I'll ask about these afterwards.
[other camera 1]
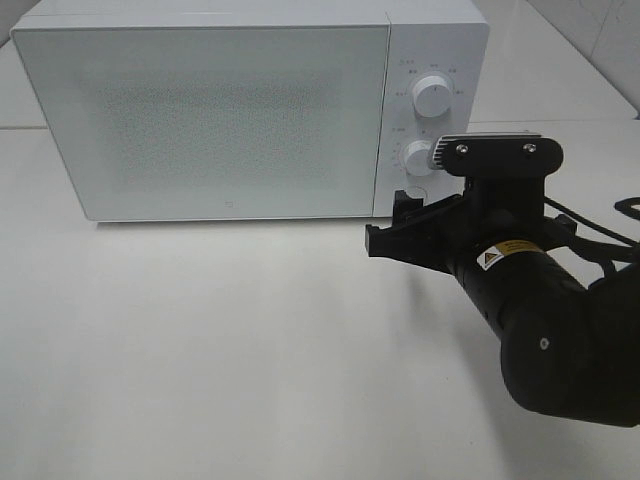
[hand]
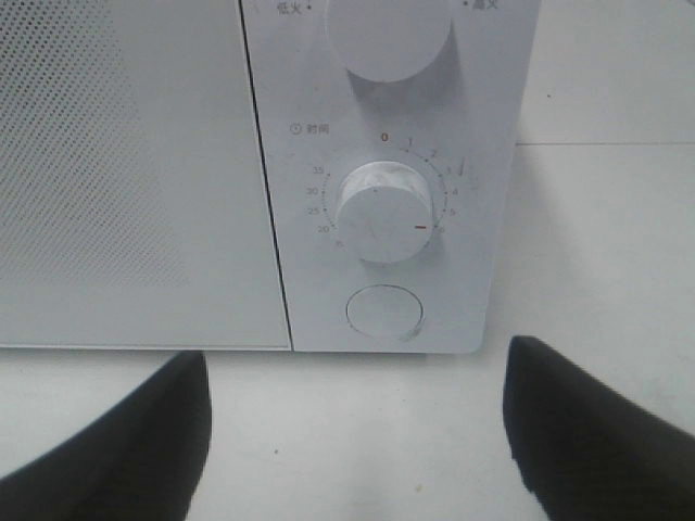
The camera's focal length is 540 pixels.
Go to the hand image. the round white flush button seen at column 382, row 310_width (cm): 3.5
